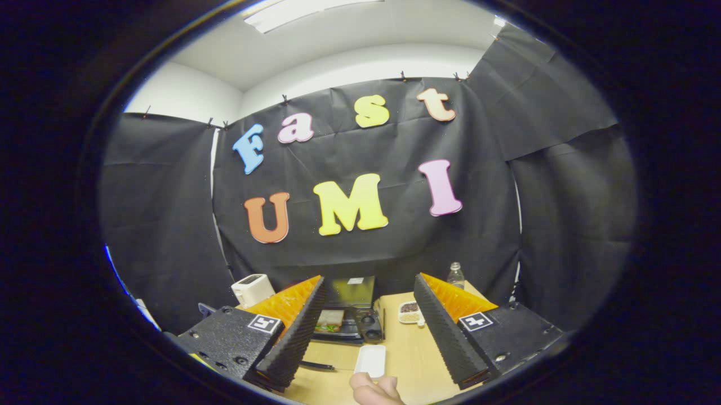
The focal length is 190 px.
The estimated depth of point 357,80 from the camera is 100cm.
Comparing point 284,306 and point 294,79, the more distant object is point 294,79.
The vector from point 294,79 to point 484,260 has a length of 205cm.
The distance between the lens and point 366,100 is 95cm.
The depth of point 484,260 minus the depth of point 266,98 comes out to -32cm.
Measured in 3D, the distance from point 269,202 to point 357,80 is 112cm.
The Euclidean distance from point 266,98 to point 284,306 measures 168cm.
